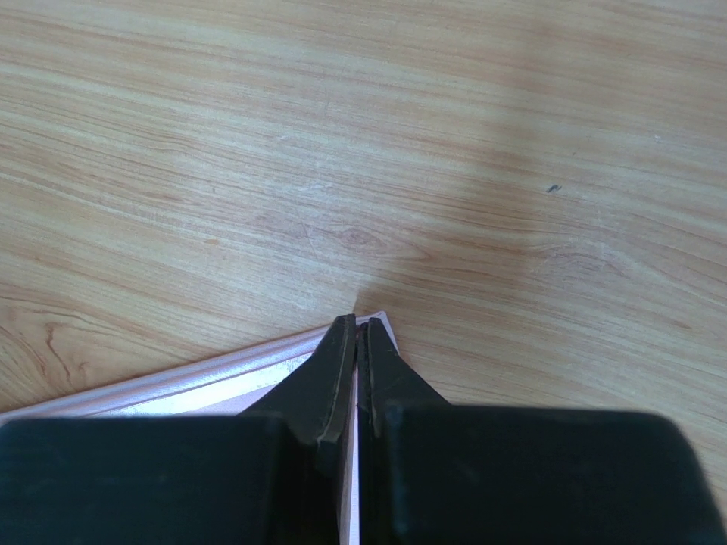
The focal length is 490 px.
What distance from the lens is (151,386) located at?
0.185 meters

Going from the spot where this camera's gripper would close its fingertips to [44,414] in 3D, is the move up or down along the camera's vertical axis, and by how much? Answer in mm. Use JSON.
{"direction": "down", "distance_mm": 44}

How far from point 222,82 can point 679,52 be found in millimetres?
119

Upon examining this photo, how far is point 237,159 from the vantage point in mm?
148

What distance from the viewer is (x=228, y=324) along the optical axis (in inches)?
6.63

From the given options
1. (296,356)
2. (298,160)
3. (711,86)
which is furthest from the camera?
(296,356)

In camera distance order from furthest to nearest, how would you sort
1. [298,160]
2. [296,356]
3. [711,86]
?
[296,356], [298,160], [711,86]

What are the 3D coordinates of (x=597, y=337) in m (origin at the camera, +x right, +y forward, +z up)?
(0.067, 0.140, -0.019)

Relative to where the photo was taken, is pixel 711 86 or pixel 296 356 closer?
pixel 711 86

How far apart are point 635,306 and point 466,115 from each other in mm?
70

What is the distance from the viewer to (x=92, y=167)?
0.161m

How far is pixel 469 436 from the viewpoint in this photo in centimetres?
3.3

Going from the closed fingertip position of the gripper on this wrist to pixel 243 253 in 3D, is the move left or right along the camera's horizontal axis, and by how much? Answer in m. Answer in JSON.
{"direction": "left", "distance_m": 0.036}

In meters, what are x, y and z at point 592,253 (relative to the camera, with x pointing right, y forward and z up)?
(0.062, 0.133, 0.005)

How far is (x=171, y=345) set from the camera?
0.177 metres

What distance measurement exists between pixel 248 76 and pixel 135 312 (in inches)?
3.72

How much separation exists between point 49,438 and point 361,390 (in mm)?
63

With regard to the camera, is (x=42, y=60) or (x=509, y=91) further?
(x=42, y=60)

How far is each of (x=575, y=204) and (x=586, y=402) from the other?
0.060 metres

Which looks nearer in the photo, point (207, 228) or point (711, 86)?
point (711, 86)

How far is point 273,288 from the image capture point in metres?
0.159

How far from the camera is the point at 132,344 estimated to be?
18.1cm

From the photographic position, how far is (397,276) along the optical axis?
0.486 ft

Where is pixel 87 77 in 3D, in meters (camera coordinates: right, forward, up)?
(-0.087, 0.151, 0.061)

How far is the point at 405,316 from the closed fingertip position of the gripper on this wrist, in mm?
16

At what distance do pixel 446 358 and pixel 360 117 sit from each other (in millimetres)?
77

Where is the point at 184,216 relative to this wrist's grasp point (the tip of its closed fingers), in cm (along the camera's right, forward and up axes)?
(-5.6, 0.9, 3.5)
